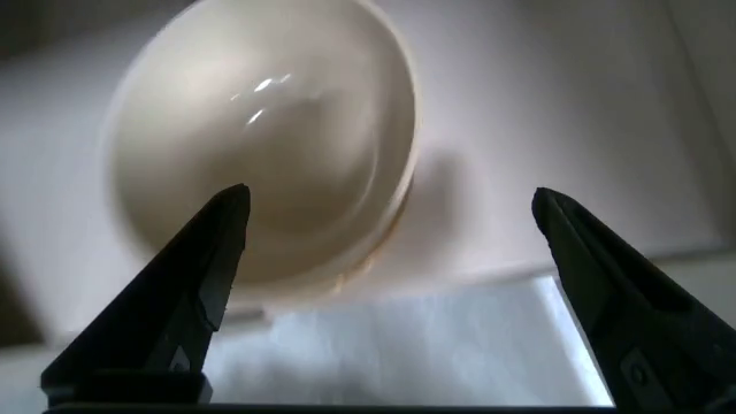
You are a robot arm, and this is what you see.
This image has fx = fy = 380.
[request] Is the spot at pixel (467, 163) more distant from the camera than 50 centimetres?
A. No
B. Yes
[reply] A
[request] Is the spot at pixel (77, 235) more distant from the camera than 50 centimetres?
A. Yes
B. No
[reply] B
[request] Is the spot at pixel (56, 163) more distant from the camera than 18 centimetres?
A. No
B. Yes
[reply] B
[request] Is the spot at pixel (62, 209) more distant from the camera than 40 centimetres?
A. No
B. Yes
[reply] A
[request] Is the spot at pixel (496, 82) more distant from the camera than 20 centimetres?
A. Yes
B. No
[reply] A
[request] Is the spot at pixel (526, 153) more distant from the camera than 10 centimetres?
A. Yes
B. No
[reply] A
